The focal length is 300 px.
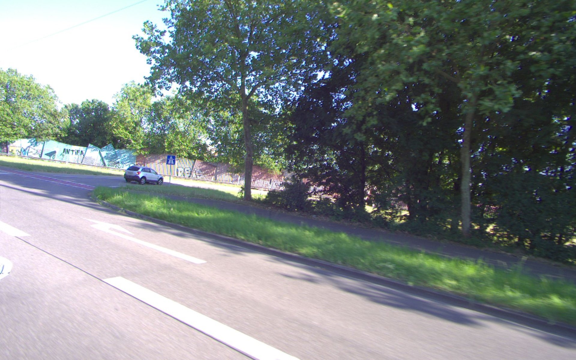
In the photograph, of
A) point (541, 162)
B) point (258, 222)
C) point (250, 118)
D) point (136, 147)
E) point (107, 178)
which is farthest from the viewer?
point (136, 147)

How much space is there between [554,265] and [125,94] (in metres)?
67.0

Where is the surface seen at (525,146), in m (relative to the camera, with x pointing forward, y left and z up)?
(11.16, -8.90, 1.51)

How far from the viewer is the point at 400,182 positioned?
13.3 metres

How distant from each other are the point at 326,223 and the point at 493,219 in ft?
22.6

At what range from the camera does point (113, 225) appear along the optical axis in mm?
7739

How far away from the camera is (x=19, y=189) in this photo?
44.0 feet

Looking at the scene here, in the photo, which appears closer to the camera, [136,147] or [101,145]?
[136,147]

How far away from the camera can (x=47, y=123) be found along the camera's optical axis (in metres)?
65.7

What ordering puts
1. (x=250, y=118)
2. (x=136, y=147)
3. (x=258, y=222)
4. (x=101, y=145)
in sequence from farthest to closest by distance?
1. (x=101, y=145)
2. (x=136, y=147)
3. (x=250, y=118)
4. (x=258, y=222)

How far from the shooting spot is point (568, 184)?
998 centimetres

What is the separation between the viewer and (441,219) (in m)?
12.3

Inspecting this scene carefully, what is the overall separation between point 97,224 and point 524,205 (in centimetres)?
1373

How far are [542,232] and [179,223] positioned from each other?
12.0 meters

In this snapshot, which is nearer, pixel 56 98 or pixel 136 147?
pixel 136 147

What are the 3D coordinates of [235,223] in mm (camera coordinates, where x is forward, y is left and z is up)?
(8385, 1520, -974)

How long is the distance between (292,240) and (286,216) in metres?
8.30

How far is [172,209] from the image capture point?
9.75 metres

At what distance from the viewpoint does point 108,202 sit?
38.8ft

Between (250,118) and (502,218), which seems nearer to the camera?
(502,218)

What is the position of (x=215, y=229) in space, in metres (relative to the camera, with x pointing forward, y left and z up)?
(8.02, 1.99, -1.08)

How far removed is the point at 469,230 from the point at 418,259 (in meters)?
6.28

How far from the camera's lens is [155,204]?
11117 millimetres
